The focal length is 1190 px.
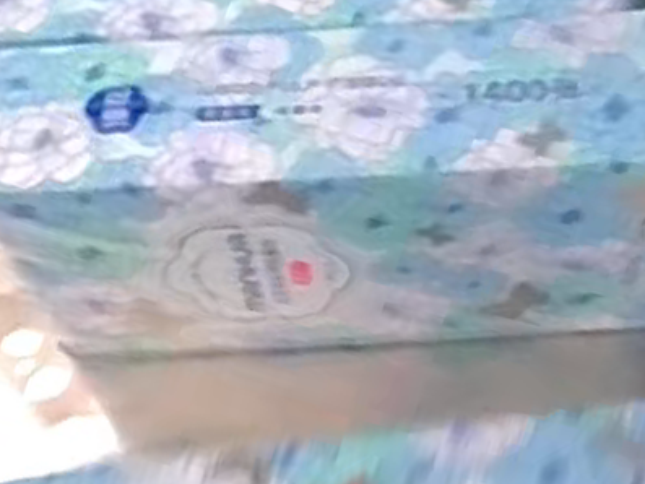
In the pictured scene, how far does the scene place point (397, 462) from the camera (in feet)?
1.70

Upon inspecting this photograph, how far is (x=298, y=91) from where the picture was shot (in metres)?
0.55

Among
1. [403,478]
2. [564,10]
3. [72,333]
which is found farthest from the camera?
[72,333]

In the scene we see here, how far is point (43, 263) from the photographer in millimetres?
588

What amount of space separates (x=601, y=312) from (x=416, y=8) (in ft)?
0.61

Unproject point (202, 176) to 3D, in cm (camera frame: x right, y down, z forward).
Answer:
(-5.3, -2.9, 53.4)

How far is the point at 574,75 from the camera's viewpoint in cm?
54.2

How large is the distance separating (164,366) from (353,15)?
233 millimetres

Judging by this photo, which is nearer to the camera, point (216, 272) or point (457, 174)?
point (457, 174)

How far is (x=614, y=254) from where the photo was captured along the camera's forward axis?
57.6 centimetres

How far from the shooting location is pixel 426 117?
0.54 m

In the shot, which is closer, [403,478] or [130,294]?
[403,478]

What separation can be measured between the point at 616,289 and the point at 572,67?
0.12m

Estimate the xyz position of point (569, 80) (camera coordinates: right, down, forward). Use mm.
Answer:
(113, -74, 541)

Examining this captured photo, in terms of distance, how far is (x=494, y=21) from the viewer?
1.853ft

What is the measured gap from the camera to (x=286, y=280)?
59.5 centimetres

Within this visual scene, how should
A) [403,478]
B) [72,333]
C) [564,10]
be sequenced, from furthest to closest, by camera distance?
1. [72,333]
2. [564,10]
3. [403,478]

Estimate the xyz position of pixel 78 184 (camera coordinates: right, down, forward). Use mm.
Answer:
(-109, -26, 540)

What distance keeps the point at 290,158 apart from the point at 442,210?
2.88 inches

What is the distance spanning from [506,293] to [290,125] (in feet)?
0.50

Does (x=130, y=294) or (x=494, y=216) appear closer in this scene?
(x=494, y=216)

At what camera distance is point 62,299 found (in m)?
0.61

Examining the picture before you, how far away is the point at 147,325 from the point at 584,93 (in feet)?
0.86
